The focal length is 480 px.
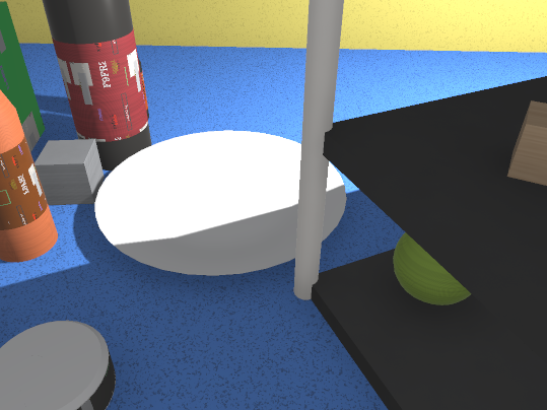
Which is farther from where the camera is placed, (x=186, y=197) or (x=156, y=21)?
(x=156, y=21)

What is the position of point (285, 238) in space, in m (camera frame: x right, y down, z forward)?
(0.012, 0.033, 0.469)

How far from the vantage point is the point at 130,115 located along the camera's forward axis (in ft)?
1.84

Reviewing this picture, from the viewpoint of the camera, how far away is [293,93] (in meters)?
0.78

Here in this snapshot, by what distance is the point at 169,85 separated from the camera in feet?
2.62

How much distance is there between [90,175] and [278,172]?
21.4 centimetres

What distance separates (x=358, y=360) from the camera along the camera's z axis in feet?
1.19

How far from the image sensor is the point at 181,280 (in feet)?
1.43

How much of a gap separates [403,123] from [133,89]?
0.34 metres

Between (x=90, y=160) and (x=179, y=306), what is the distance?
213mm

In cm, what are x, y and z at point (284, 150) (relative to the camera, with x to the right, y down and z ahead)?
(1.4, -6.7, 59.9)

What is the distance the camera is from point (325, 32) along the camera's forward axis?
28.5 centimetres

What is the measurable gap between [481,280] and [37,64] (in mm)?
896

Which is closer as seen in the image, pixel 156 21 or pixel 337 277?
pixel 337 277

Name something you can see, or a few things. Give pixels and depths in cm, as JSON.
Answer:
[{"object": "cube", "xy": [70, 172], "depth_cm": 50.3}, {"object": "plate", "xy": [211, 203], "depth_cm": 52.6}]

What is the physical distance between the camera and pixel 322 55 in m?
0.29

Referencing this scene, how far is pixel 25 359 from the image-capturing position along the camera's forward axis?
1.064 feet

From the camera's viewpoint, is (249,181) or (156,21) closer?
(249,181)
